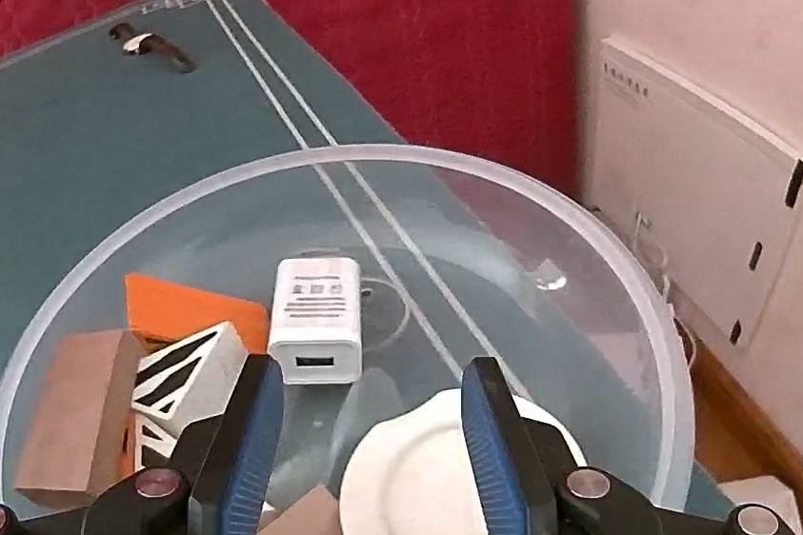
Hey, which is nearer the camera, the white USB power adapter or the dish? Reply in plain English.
The dish is the nearer one.
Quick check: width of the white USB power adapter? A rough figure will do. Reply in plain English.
3 cm, roughly.
